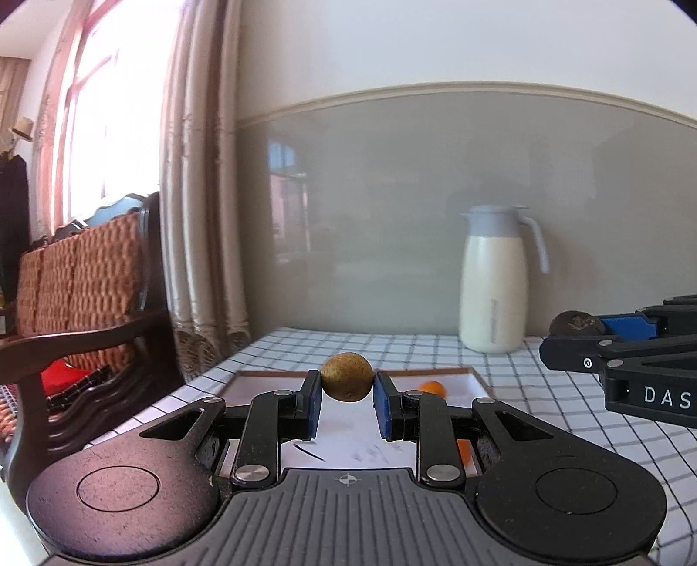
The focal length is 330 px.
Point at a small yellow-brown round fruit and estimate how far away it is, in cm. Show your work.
Pixel: (347, 374)
Opposite edges: (343, 401), (349, 352)
Size in the image = sqrt((349 - 343)^2 + (401 - 352)^2) = 49 px
True size: about 2.3 cm
Depth = focal length * true size / size in the image = 330 * 2.3 / 49 = 15.5 cm
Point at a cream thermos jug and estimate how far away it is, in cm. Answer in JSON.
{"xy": [495, 268], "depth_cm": 54.0}
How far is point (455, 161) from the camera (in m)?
0.63
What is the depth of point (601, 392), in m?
0.37
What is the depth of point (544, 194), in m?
0.58
